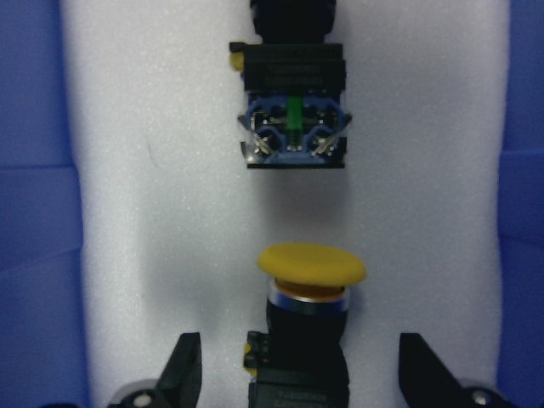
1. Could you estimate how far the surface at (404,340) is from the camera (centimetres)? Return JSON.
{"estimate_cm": 14.4}
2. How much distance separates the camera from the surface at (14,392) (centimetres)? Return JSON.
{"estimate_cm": 12.3}
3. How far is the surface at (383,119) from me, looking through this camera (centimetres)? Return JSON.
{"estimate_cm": 15.6}
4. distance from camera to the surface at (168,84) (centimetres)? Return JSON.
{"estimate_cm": 15.6}
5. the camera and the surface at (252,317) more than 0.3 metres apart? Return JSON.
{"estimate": false}
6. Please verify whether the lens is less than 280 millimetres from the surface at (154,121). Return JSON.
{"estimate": true}
